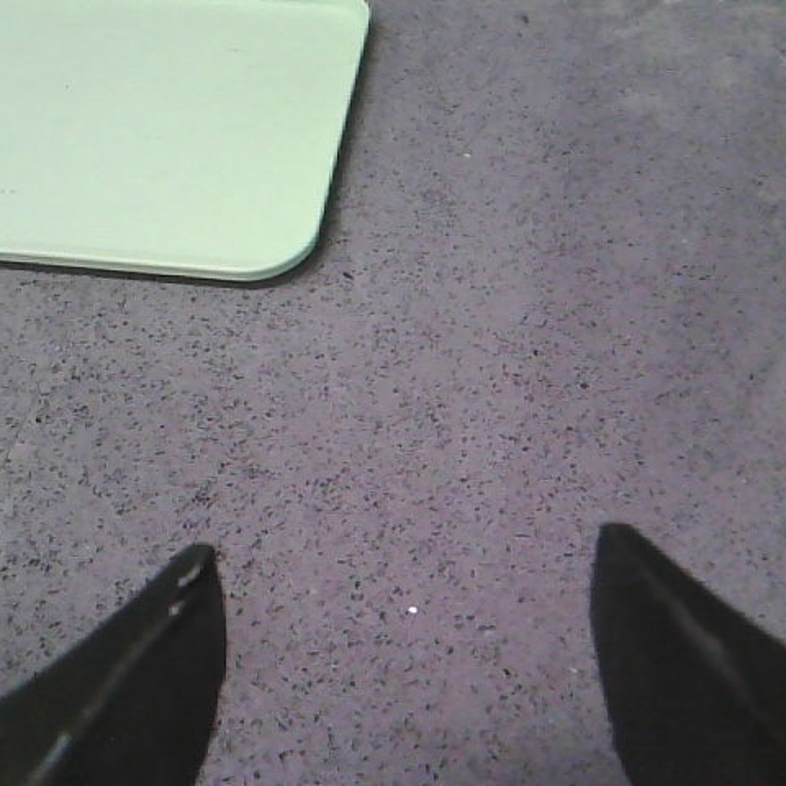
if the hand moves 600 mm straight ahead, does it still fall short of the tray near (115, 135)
Nope.
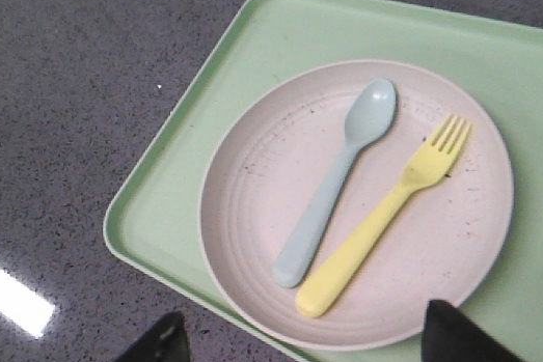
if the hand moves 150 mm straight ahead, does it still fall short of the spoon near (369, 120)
Yep.
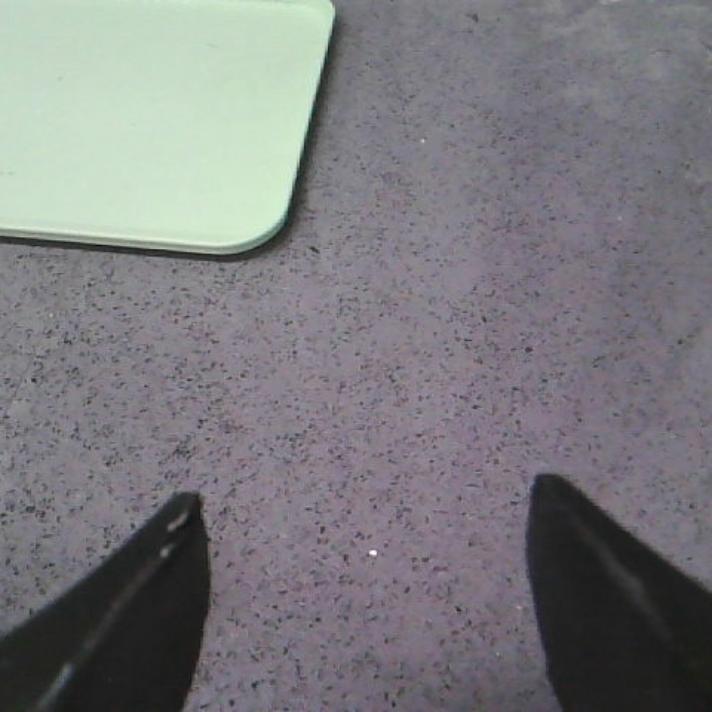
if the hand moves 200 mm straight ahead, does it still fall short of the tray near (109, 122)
Yep.
